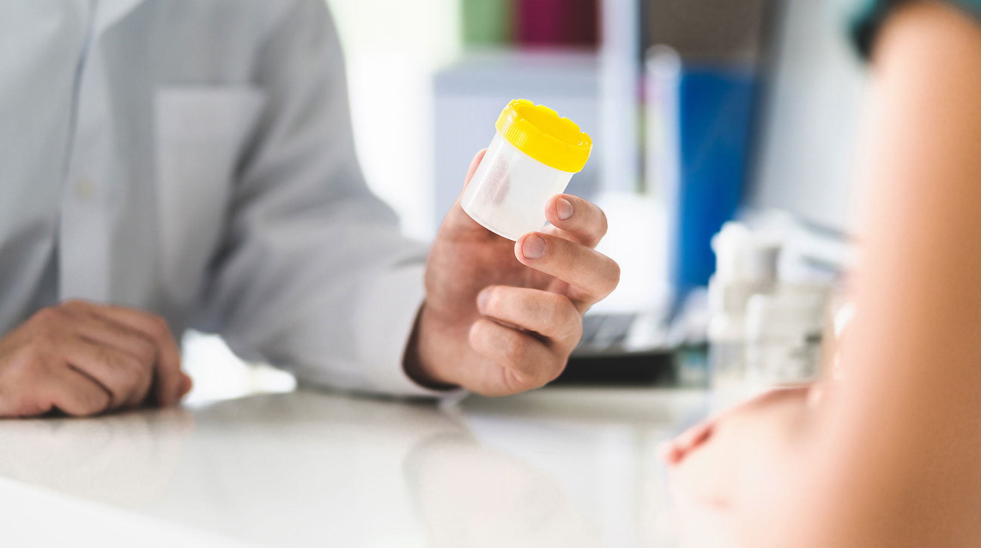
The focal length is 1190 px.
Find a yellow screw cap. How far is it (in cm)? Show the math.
Location: (544, 136)
Edge pixels: (500, 111), (588, 159)
Size in pixels = sqrt((588 - 500)^2 + (159 - 111)^2) = 100 px
Physical size ≈ 5.1 cm
Distance from the camera = focal length * physical size / size in pixels = 1190 * 5.1 / 100 = 60.7 cm
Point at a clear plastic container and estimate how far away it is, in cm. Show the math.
Location: (524, 169)
Edge pixels: (486, 228), (557, 115)
Size in pixels = sqrt((557 - 486)^2 + (228 - 115)^2) = 133 px
Physical size ≈ 7.0 cm
Distance from the camera = focal length * physical size / size in pixels = 1190 * 7.0 / 133 = 62.6 cm
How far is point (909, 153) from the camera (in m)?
0.467
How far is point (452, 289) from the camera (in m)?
0.766
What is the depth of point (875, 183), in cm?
47.6
